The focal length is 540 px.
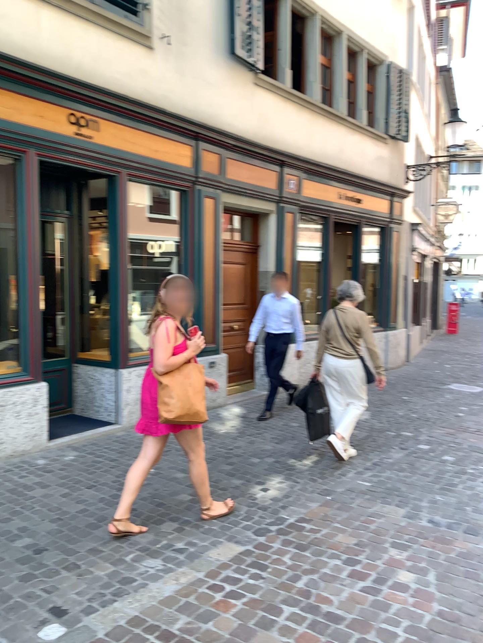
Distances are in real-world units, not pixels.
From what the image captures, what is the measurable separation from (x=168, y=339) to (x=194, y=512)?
1.26 m

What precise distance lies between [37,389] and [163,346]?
7.14ft

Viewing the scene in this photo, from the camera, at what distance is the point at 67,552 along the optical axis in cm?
317

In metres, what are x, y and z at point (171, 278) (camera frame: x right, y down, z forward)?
(-0.46, -0.26, 3.44)

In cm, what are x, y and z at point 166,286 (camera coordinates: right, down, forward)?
(-49, -22, 348)

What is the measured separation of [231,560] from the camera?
3.10 meters

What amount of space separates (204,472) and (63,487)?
1.25 meters

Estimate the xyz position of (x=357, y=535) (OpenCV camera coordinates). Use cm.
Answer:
(73, 137, 341)

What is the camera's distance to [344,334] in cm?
487

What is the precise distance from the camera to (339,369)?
16.1 ft

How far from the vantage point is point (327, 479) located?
441cm

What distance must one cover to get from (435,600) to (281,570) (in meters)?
0.80

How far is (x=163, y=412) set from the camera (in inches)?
129

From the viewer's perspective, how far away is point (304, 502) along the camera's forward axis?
394cm

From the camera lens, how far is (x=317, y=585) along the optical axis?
112 inches

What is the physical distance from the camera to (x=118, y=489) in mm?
4090

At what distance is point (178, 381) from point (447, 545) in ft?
6.31

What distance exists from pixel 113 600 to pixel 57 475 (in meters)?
1.83
